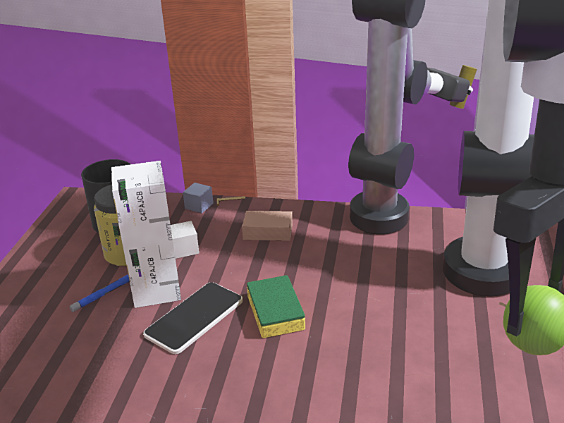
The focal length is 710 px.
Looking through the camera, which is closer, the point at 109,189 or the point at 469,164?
the point at 469,164

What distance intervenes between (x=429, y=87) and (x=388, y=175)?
279 millimetres

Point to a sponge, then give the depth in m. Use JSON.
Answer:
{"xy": [276, 306], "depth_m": 1.034}

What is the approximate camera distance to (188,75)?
2501 millimetres

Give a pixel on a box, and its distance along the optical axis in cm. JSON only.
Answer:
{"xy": [146, 233], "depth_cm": 102.3}

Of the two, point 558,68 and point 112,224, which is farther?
point 112,224

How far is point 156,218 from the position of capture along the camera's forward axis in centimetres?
101.4

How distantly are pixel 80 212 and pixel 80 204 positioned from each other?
0.03m

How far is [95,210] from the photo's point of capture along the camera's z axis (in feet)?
3.75

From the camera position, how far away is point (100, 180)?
4.239 feet

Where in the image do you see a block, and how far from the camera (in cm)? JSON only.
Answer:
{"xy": [184, 240], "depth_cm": 117.9}

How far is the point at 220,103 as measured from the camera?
2.54 metres

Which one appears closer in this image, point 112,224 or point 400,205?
point 112,224

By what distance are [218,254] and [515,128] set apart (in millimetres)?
520

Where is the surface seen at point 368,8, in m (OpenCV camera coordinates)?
(0.128, -0.301, 1.052)

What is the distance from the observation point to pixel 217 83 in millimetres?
2500

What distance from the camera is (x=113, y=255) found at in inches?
45.88

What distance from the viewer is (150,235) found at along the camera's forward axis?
102.7 cm

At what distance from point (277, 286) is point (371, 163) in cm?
26.9

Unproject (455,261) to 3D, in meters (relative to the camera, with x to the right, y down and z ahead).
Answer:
(0.270, 0.077, 1.100)
